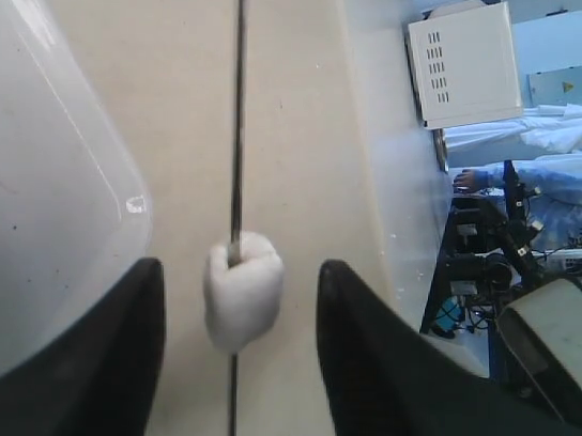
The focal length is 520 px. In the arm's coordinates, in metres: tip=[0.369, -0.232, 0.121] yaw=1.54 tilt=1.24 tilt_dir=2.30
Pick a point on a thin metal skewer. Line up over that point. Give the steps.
Thin metal skewer: pixel (233, 376)
Where the gripper would land: left of the picture
Error right in the picture ≈ 0.241 m
Error up in the picture ≈ -0.031 m
Picture right, in the arm's axes = (cos(yaw), sin(yaw)) = (cos(1.54), sin(1.54)) = (0.031, 1.000)
Picture up, in the arm's axes = (-sin(yaw), cos(yaw)) = (-1.000, 0.031)
Move = error right · picture right + error up · picture up = 0.241 · (0.031, 1.000) + (-0.031) · (-1.000, 0.031) = (0.038, 0.240) m
New position = tip + move = (0.369, -0.232) + (0.038, 0.240) = (0.407, 0.008) m
Distance to move = √(0.038² + 0.240²) = 0.243 m
Lined up to begin with (within 0.02 m)? 0.243 ≥ 0.02, so no
